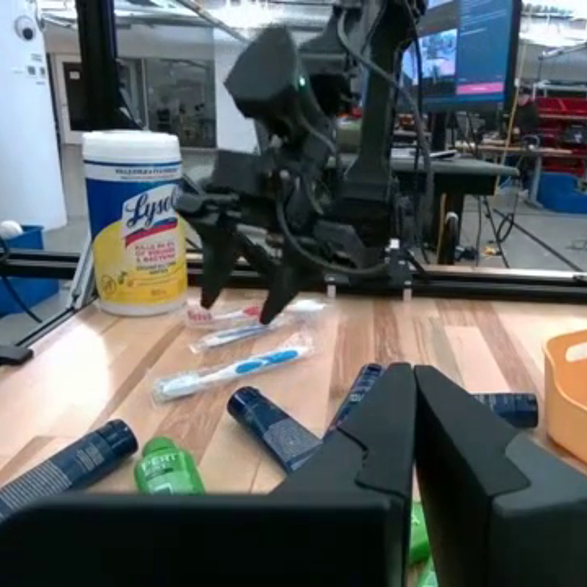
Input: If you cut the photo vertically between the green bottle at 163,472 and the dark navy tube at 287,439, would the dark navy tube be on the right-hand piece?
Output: yes
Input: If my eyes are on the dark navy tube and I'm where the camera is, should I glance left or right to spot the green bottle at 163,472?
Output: left
